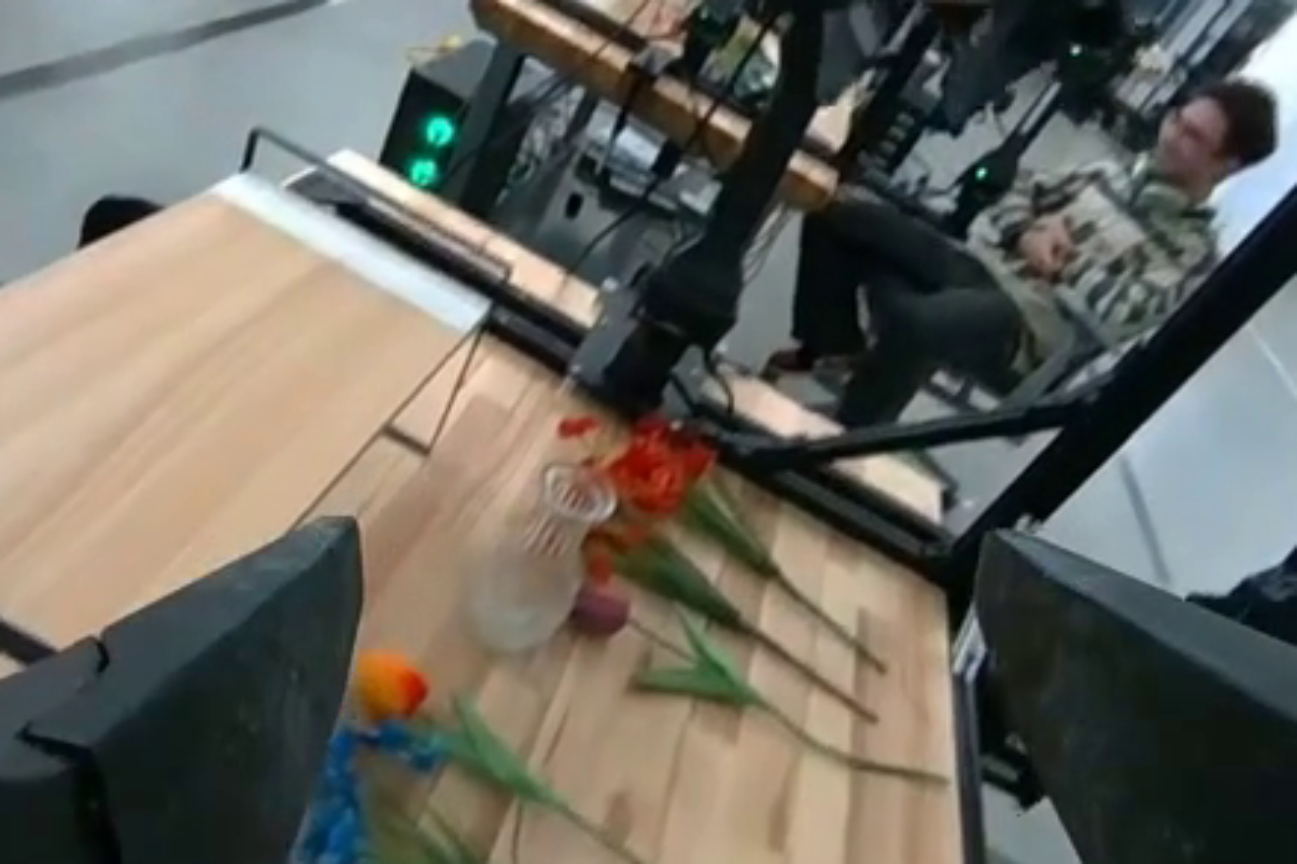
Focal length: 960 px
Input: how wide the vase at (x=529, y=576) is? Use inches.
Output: 2.4 inches.
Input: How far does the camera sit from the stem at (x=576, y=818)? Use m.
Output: 0.569 meters.
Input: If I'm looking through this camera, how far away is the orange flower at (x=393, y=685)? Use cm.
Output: 55.4 centimeters.
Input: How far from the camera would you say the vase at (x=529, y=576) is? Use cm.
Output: 60.8 centimeters.
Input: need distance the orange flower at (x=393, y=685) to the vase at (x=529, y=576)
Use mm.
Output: 107 millimeters.
